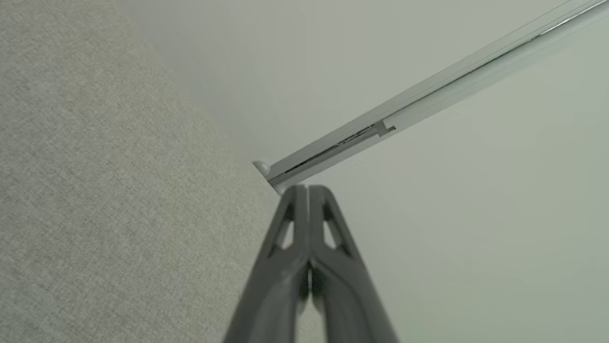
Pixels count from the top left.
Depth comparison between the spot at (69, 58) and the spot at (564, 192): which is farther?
The spot at (564, 192).
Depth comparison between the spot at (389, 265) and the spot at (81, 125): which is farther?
The spot at (389, 265).
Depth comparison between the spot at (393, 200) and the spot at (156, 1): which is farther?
The spot at (393, 200).
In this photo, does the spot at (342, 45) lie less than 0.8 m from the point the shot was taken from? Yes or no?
Yes.
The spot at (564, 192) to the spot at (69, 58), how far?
0.912 m.
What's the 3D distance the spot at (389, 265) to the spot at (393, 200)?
0.181 m.
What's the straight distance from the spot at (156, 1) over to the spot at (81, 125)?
0.462 m.
